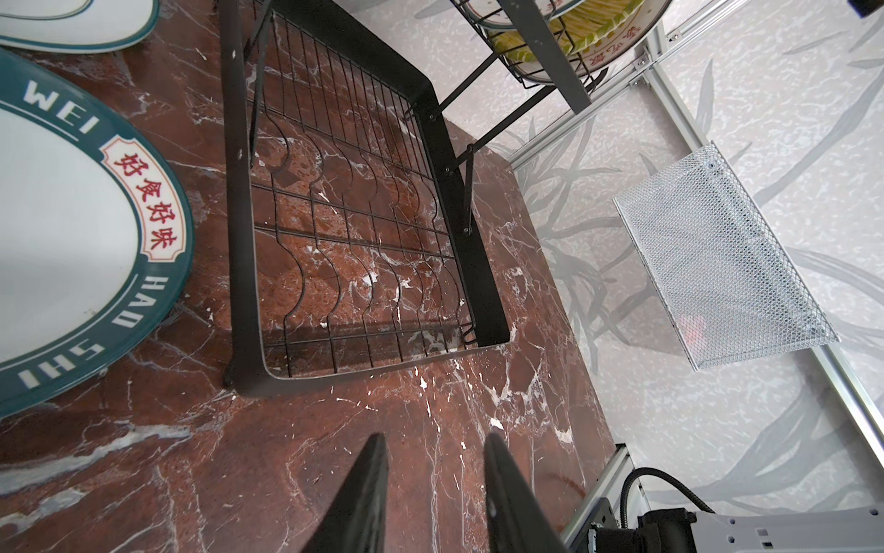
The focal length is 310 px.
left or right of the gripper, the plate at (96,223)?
left
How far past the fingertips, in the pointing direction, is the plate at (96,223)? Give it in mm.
124 mm
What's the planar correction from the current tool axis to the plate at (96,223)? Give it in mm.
left: 215 mm; up: 28 mm
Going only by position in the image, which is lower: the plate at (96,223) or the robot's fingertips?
the robot's fingertips
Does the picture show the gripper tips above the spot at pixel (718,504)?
yes
